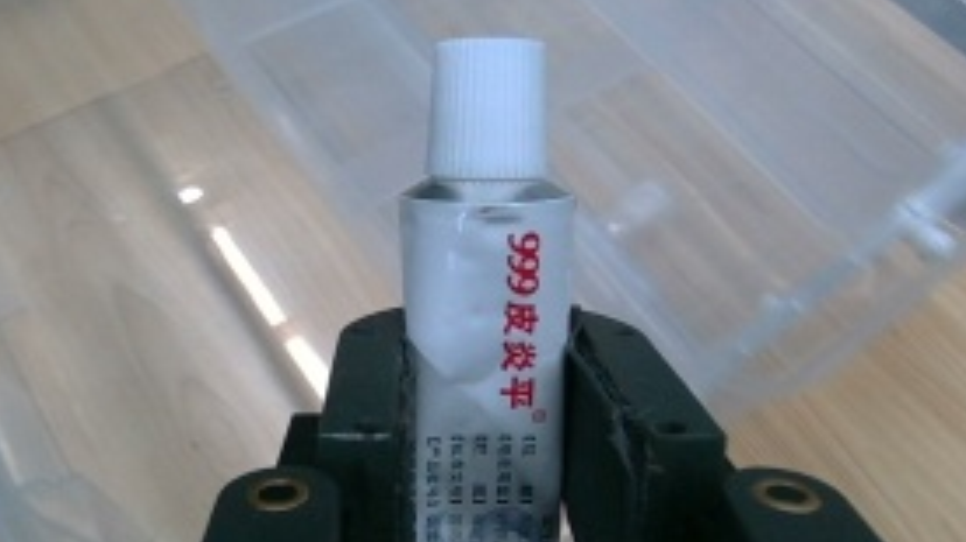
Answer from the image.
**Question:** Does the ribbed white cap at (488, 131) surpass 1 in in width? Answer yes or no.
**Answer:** No

